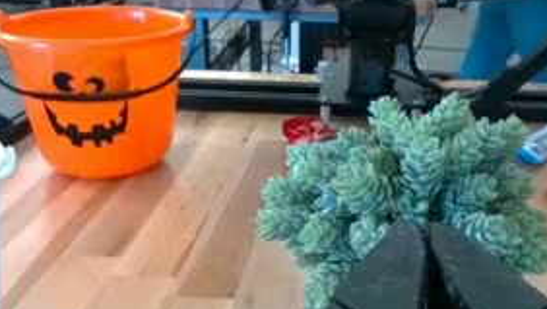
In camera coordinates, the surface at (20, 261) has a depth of 18.8 inches.
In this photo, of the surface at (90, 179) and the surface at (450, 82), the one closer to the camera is the surface at (90, 179).
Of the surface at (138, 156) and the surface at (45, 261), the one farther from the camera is the surface at (138, 156).
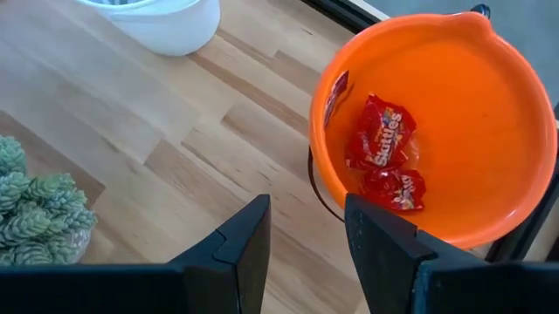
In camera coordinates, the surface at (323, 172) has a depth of 7.5 inches.
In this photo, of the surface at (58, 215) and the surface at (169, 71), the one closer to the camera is the surface at (58, 215).
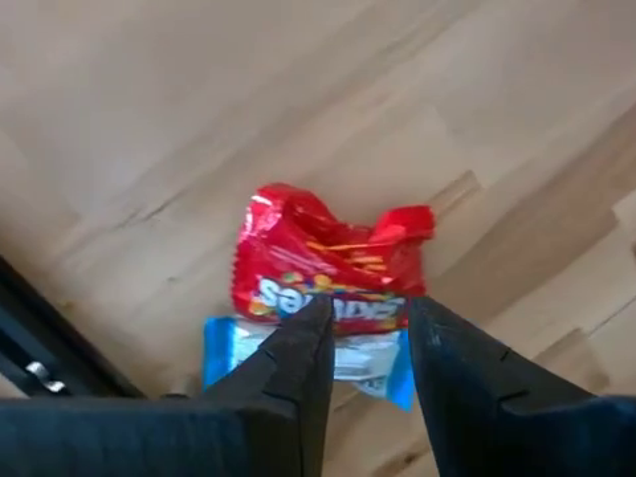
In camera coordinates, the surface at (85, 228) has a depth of 6.8 inches.
